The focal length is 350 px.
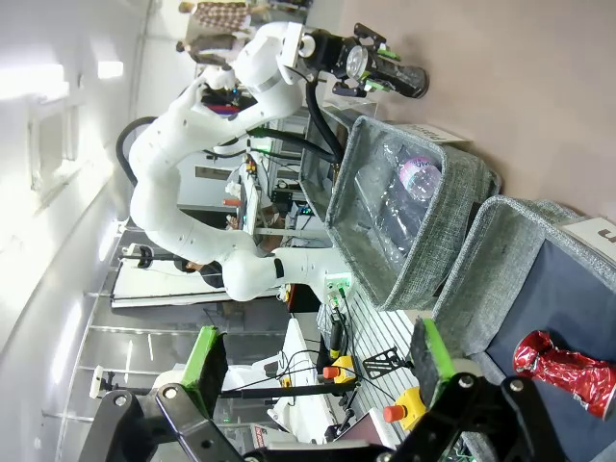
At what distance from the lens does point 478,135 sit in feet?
1.380

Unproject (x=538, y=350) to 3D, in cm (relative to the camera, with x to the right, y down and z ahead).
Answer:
(21.7, 10.7, 26.7)

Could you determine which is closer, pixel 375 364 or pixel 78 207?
pixel 375 364

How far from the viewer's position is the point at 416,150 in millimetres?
502

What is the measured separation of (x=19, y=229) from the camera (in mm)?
2140

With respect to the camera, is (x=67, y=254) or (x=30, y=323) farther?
(x=67, y=254)

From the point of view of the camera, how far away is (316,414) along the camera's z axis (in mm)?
1043

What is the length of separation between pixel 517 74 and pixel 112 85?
5.086 metres

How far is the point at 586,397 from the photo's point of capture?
0.657ft

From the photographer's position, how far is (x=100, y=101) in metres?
3.703

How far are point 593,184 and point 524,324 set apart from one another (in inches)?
6.73

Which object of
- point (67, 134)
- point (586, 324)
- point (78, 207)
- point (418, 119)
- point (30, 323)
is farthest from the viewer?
point (78, 207)

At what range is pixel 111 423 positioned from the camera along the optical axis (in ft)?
0.246

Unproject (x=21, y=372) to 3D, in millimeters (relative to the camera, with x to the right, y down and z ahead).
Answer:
(-2311, 1080, 1958)

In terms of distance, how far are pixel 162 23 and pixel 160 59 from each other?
60.9cm

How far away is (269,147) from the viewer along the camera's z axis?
7.557 feet

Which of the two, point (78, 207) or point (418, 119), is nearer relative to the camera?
point (418, 119)

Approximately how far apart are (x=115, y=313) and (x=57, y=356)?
3.239 feet

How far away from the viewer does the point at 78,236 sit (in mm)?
3365

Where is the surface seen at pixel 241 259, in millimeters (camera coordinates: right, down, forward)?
(-190, 60, 968)

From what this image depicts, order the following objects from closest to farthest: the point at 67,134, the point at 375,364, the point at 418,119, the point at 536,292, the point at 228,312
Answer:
the point at 536,292 < the point at 418,119 < the point at 375,364 < the point at 67,134 < the point at 228,312

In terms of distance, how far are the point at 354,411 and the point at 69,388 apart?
3192 mm

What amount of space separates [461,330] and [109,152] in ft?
16.252
